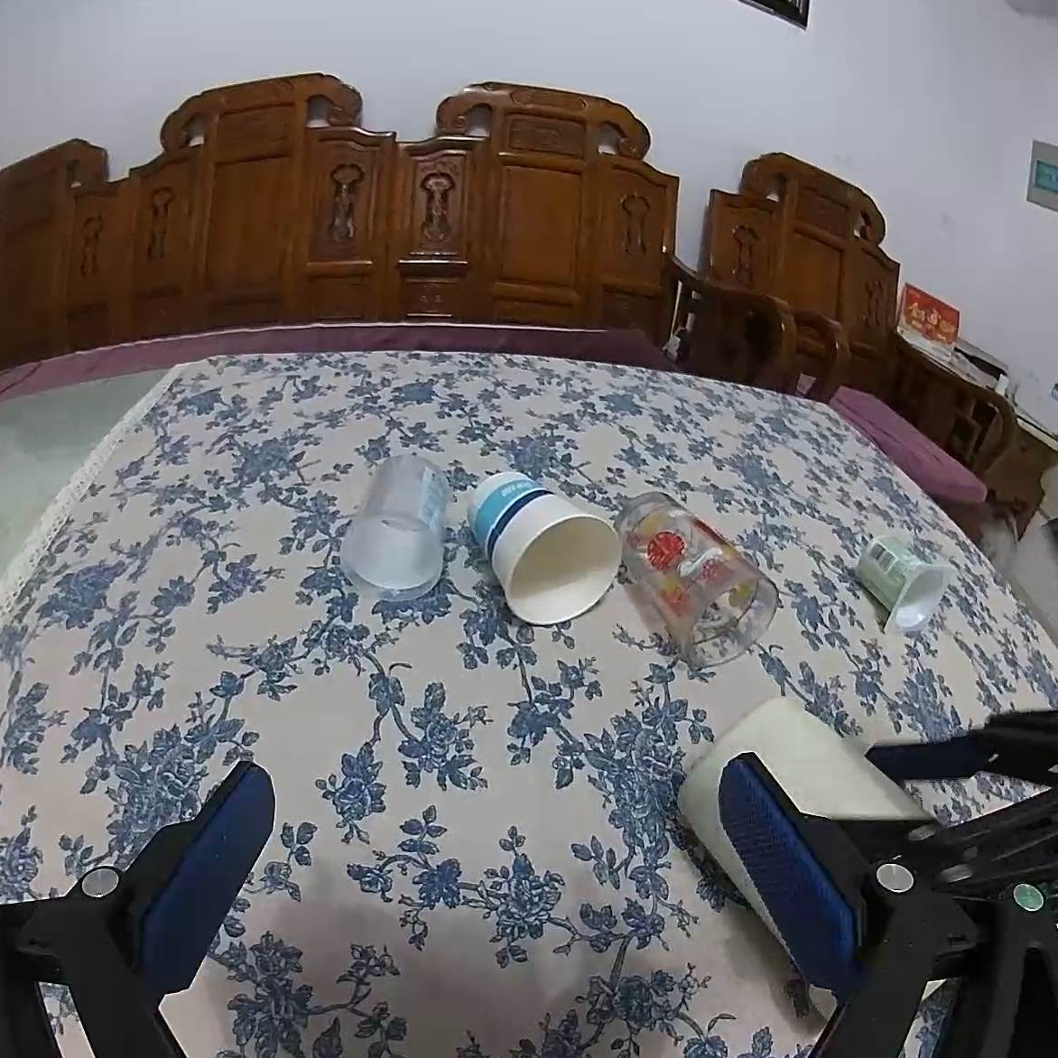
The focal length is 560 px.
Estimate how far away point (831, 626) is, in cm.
35.2
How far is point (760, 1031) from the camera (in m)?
0.160
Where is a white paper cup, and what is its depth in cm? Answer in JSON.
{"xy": [552, 552], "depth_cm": 29.9}
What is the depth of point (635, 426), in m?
0.554
